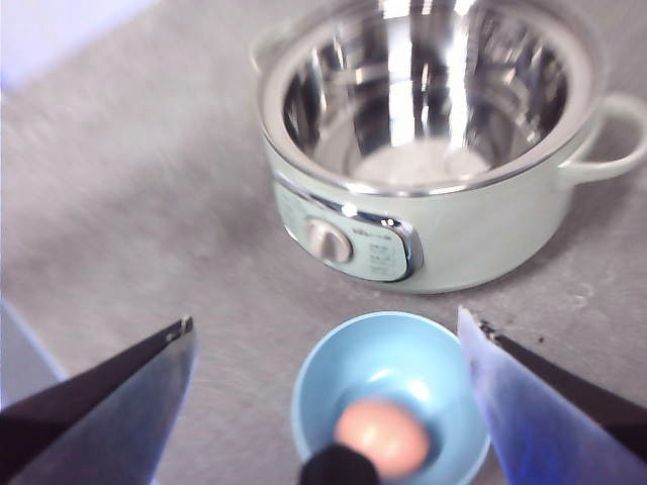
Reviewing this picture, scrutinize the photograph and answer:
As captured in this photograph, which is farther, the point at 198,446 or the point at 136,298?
the point at 136,298

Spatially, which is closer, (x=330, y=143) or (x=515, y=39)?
(x=515, y=39)

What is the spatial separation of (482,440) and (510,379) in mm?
192

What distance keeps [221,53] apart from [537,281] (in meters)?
0.523

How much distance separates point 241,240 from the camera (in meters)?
0.446

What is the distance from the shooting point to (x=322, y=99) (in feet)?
1.307

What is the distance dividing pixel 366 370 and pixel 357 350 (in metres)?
0.018

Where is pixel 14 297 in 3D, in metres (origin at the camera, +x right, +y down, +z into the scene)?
(-0.314, 0.056, 0.454)

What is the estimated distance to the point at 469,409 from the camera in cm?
29.6

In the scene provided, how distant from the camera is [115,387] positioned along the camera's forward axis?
89 millimetres

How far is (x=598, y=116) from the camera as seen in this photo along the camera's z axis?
29.1 cm

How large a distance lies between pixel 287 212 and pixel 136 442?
0.254m

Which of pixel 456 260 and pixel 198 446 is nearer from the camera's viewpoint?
pixel 456 260

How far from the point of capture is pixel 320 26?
1.268 feet

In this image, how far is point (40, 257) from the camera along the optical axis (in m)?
0.479

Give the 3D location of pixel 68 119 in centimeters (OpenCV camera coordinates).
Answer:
(-35.6, -16.4, 61.9)

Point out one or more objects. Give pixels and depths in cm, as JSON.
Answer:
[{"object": "egg", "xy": [383, 435], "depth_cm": 29.0}]

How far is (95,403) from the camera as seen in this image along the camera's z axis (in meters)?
0.083
